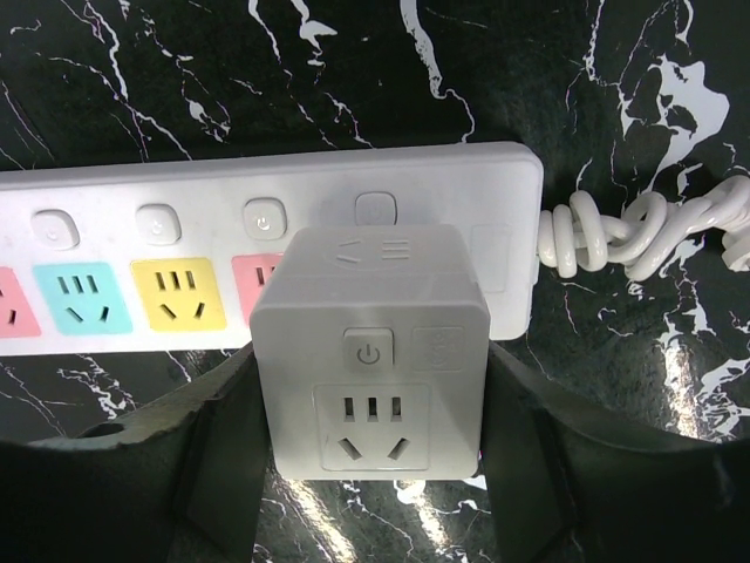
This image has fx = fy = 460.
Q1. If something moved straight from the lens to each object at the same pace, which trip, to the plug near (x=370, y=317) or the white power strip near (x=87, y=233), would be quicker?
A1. the plug

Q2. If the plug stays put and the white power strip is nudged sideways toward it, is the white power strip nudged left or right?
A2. right

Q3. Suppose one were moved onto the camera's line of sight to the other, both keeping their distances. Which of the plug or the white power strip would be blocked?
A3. the white power strip

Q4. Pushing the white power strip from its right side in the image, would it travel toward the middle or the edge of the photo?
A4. the edge

